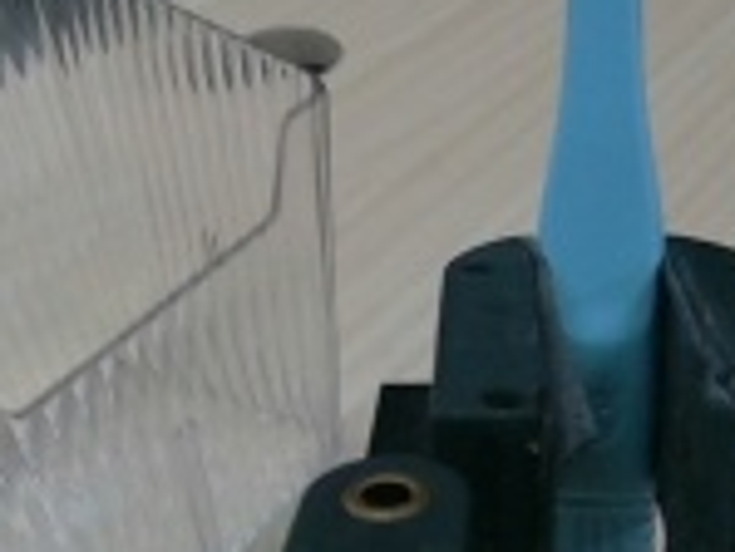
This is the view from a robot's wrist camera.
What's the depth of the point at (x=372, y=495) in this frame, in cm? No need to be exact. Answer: 7 cm
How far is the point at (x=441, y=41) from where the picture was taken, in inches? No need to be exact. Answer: 17 in
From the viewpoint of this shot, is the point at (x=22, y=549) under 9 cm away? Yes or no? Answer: No
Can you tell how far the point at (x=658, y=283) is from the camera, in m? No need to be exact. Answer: 0.09 m
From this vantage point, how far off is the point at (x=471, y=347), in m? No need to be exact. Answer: 0.08 m
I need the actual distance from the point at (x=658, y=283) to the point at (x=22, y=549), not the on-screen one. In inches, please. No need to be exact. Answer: 6 in
